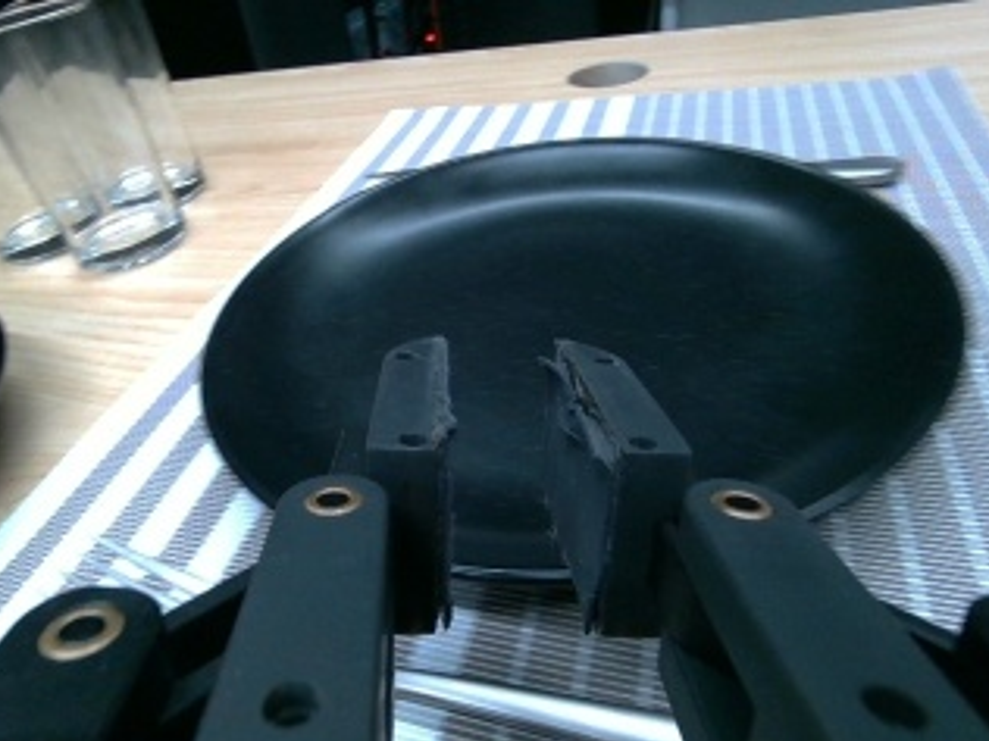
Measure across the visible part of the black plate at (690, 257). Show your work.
True size ≈ 19.4 cm
Edges: (216, 441), (939, 260)
Size in the image = sqrt((939 - 216)^2 + (441 - 260)^2) = 745 px
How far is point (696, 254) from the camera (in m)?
0.23
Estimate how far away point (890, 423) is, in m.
0.15
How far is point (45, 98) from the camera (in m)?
0.28
